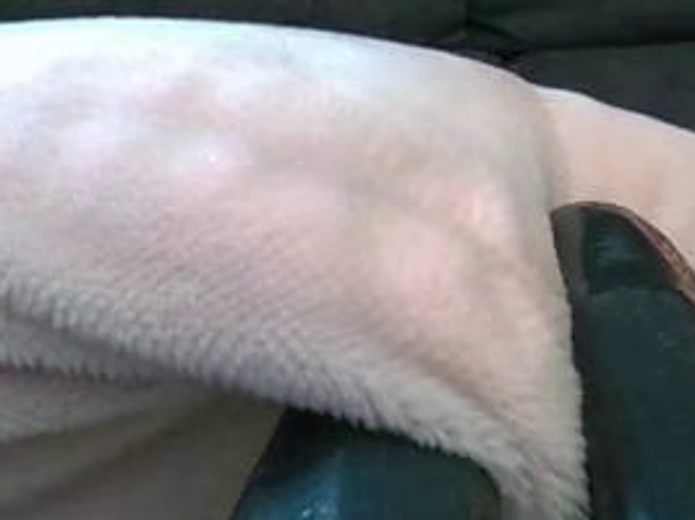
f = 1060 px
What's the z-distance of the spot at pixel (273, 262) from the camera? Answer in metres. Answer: Roughly 0.063 m from the viewpoint.
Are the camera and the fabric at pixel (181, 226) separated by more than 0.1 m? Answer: nope
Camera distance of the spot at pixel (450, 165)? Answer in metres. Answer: The depth is 0.075 m.
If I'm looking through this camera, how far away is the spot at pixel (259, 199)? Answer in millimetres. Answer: Roughly 67 mm.
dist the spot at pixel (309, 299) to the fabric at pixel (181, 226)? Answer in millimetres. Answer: Best guess: 10 mm.
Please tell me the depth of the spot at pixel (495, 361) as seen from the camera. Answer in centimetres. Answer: 6.1 cm.
